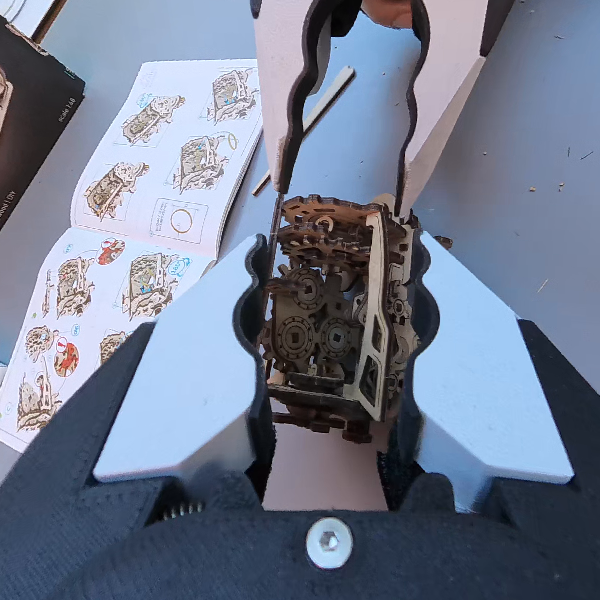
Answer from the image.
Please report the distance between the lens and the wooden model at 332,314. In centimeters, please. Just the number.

14.8

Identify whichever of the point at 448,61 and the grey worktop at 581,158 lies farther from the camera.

grey worktop at 581,158

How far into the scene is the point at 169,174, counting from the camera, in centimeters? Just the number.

27.9

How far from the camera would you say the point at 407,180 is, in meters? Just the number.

0.146

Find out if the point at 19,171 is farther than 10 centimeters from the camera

Yep

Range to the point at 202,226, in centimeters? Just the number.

25.7

